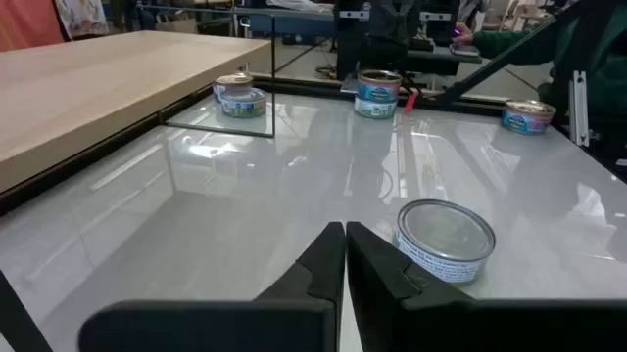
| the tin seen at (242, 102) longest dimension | 8.1 centimeters |
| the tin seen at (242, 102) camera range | 57.8 centimeters |
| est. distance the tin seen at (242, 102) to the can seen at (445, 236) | 43.2 centimeters |
